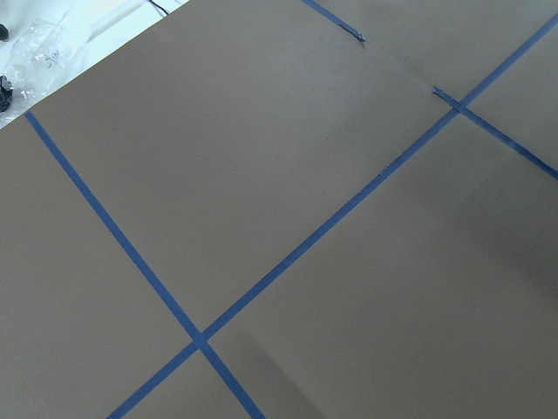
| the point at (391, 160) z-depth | 0.472 m. |
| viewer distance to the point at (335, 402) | 0.379 m. |
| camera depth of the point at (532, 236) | 0.423 m. |
